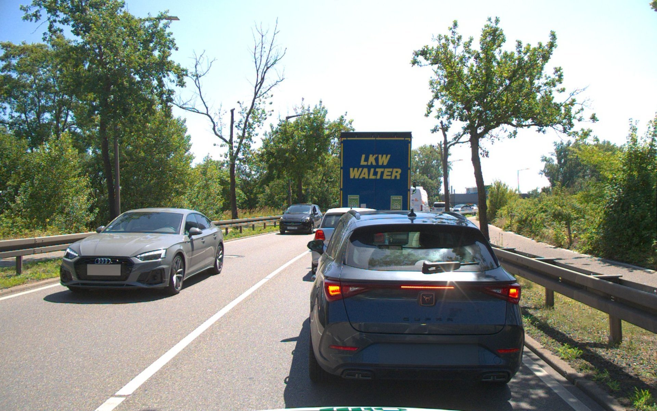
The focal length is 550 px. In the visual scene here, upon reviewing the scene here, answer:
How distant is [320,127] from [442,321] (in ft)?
118

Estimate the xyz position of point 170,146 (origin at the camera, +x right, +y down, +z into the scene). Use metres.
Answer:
(-8.69, -2.83, 29.37)

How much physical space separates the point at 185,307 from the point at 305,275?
13.6 ft

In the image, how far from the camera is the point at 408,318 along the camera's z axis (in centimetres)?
378

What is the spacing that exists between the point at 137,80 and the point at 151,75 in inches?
44.0

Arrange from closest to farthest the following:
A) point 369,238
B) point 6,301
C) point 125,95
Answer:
point 369,238
point 6,301
point 125,95

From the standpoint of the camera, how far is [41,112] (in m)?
37.8

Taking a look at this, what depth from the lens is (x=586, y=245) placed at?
15359 mm

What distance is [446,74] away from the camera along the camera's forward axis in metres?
15.1

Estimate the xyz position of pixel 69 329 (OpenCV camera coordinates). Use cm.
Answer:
(-318, 146, 663)

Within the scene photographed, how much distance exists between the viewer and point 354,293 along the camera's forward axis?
399 cm

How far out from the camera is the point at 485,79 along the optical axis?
14.5m

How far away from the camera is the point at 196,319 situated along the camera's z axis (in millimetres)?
7375

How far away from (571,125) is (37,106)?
117 ft

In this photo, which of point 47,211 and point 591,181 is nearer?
point 591,181

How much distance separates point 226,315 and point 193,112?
20.2m

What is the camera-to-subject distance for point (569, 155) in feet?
65.7

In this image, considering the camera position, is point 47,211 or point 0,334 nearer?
point 0,334

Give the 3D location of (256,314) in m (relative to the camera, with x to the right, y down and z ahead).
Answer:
(-1.09, 1.50, 7.75)

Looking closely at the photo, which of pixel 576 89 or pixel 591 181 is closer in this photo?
pixel 576 89

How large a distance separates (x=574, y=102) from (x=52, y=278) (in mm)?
13576

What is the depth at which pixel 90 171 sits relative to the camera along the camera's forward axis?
92.1 ft

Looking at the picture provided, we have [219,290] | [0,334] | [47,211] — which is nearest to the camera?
[0,334]
